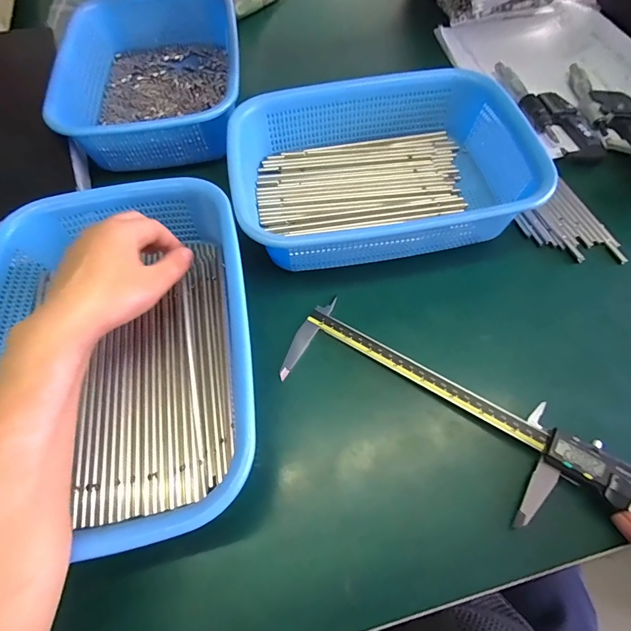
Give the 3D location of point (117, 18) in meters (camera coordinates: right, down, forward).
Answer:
(-0.265, -0.397, 0.505)

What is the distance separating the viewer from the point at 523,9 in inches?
21.44

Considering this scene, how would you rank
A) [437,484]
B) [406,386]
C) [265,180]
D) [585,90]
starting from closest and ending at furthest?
[437,484]
[406,386]
[265,180]
[585,90]

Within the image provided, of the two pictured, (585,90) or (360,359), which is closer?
(360,359)

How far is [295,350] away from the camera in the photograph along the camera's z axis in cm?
34.4

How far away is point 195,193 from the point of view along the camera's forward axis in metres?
0.343

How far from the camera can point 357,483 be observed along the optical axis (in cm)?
29.8

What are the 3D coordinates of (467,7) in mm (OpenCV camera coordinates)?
(213, -431, 529)

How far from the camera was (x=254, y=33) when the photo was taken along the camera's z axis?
0.613m

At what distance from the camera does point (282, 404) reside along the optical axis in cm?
32.1

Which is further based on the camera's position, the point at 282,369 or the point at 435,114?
the point at 435,114

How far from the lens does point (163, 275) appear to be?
279mm

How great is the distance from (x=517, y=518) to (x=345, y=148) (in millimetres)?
400

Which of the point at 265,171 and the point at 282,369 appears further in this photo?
the point at 265,171

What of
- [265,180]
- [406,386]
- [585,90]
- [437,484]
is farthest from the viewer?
[585,90]

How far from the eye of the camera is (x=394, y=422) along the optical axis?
1.023ft

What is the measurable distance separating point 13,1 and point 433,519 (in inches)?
33.74

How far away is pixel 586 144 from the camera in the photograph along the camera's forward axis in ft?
1.413

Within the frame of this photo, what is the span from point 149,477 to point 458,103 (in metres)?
0.472

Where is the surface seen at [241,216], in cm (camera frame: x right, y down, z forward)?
(-6.3, -8.5, 32.3)

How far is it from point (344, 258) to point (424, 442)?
7.04 inches

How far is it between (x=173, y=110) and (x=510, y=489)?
0.553 m

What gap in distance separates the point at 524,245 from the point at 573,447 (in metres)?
0.207
